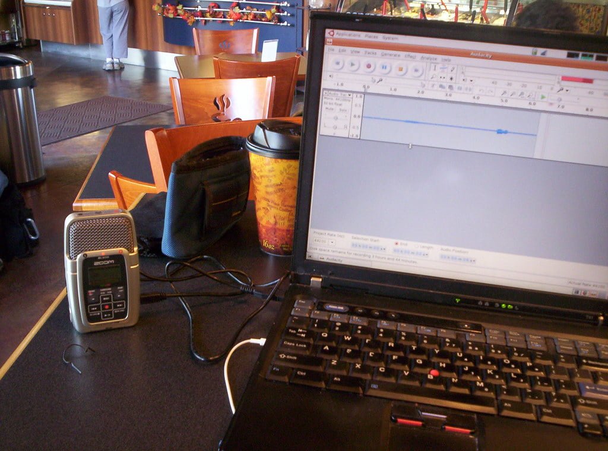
How far are the black plastic cup lid seen at (x=275, y=139) and the keyboard key seen at (x=432, y=397) from each other? Give it in millimeters. No need to be exact.

Roughly 328 millimeters

In three-dimensional space, how far apart are the disposable coffee cup seen at (x=275, y=182) and pixel (x=600, y=137)? Give it in millimeters. No need to be exact.

Roughly 332 millimeters

Is it the case that the disposable coffee cup seen at (x=275, y=182) lies farther from the camera than the keyboard key seen at (x=432, y=397)? True or false?

True

the depth at the black plastic cup lid seen at (x=275, y=139)? Give it in millimeters. No need to be exact.

Roughly 895 millimeters

